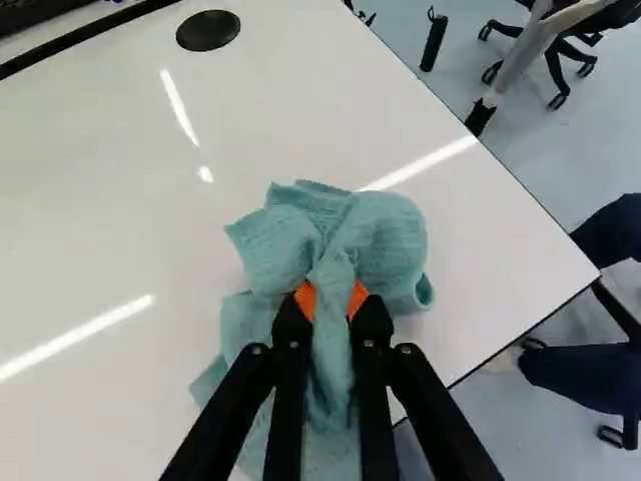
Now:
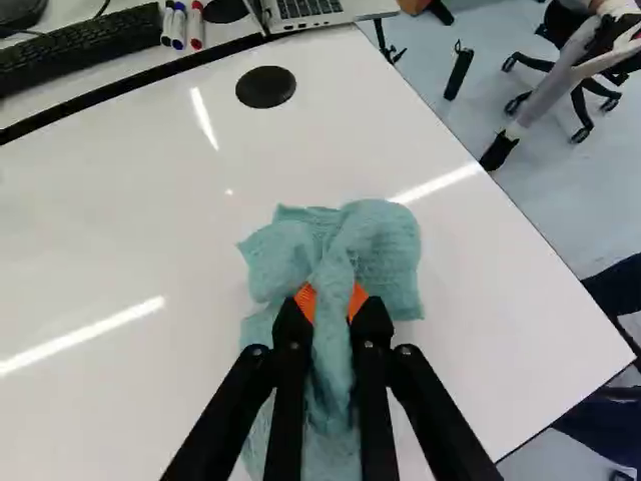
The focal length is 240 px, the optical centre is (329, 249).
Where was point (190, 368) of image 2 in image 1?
[124, 311]
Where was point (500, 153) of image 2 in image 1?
[479, 122]
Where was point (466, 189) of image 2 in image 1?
[418, 118]
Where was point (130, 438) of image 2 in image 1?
[61, 385]
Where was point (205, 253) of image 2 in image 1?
[140, 196]
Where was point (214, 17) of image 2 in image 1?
out of view
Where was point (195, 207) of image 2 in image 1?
[130, 153]
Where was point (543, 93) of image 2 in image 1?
[516, 56]
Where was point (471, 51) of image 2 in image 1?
[444, 18]
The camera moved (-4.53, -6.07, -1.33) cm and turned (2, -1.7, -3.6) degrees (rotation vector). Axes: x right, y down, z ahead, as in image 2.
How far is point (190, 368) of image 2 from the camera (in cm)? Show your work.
In image 1: (124, 311)
Lens distortion: small
Without the rotation = (124, 311) rotated by (-2, 1.7, 3.6) degrees = (131, 306)
Parallax in y = 306 - 368 = -62 px
Pixels from centre = 306 - 249 = 57 px
Depth = (focal length · move down - pixels from centre · move ahead) / parallax = (240 · (-6.07) - 57 · (-1.33)) / (-62) = (-1456.8 - (-75.81)) / (-62) = -1380.99 / (-62) = 22.3 cm
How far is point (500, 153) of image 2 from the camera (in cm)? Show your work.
In image 1: (479, 122)
Lens distortion: small
Without the rotation = (479, 122) rotated by (-2, 1.7, 3.6) degrees = (494, 140)
Parallax in y = 140 - 153 = -13 px
Pixels from centre = 140 - 249 = -109 px
Depth = (focal length · move down - pixels from centre · move ahead) / parallax = (240 · (-6.07) - (-109) · (-1.33)) / (-13) = (-1456.8 - 144.97) / (-13) = -1601.77 / (-13) = 123.2 cm
